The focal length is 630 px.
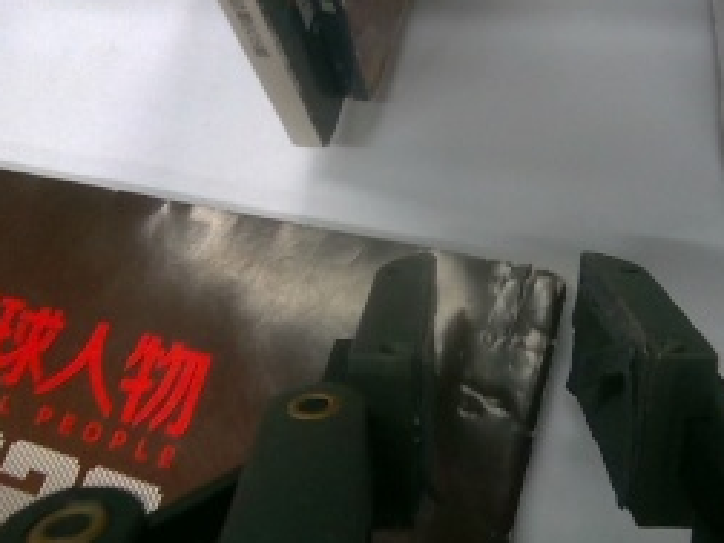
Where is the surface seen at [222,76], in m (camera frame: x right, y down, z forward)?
(-0.035, -0.050, 0.164)

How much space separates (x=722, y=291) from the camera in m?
0.109

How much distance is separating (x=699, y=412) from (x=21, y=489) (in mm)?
131

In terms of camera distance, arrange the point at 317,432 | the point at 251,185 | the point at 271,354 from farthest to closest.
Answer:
the point at 251,185 → the point at 271,354 → the point at 317,432

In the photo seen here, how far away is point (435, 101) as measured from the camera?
142 millimetres

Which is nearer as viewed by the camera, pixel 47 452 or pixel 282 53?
pixel 282 53

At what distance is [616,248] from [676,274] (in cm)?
1.2

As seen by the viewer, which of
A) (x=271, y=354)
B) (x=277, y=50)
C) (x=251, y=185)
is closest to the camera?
(x=277, y=50)

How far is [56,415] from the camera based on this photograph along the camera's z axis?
0.459 feet

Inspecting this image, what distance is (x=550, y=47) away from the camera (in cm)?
13.7

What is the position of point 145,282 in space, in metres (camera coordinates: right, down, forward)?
(-0.046, 0.002, 0.144)

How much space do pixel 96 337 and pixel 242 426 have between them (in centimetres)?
4.1

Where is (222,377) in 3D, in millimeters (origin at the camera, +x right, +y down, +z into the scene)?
(-27, 21, 130)

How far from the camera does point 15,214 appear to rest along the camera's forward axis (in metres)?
0.163

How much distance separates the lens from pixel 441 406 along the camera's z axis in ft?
0.375

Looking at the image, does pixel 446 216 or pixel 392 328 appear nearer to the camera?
pixel 392 328

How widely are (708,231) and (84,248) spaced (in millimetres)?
135

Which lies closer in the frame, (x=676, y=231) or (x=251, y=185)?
(x=676, y=231)

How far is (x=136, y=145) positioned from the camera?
16.6 centimetres

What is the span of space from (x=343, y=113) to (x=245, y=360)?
61mm

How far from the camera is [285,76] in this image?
11.4 cm

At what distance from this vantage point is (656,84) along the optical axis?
4.94 inches

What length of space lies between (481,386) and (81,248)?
0.320ft
